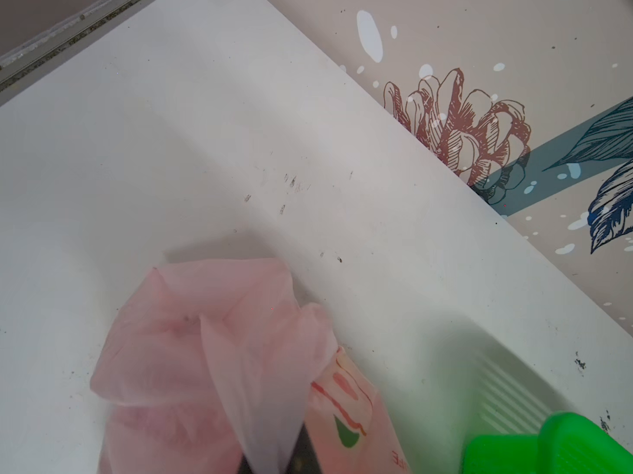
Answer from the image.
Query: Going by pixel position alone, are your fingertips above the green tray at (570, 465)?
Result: yes
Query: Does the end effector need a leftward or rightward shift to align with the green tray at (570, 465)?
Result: right
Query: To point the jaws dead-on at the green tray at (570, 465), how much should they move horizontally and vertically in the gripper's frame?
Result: right 0.302 meters and down 0.239 meters
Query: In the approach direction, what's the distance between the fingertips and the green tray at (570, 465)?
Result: approximately 0.106 meters
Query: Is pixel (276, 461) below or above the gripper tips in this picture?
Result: below
